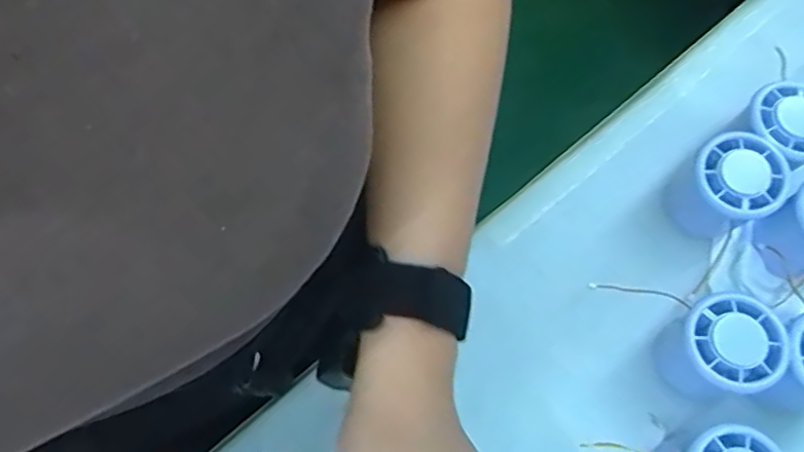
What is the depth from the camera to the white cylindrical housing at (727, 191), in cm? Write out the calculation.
Edges: (668, 213), (783, 156)
Physical size across the view ~ 8.4 cm
Size in the image = sqrt((783 - 668)**2 + (213 - 156)**2) = 128 px
Focal length ~ 640 px
Distance from the camera = focal length * physical size / size in the image = 640 * 8.4 / 128 = 42.0 cm
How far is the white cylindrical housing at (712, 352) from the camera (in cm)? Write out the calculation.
Edges: (654, 347), (788, 346)
Physical size across the view ~ 8.0 cm
Size in the image = sqrt((788 - 654)**2 + (347 - 346)**2) = 134 px
Distance from the camera = focal length * physical size / size in the image = 640 * 8.0 / 134 = 38.2 cm
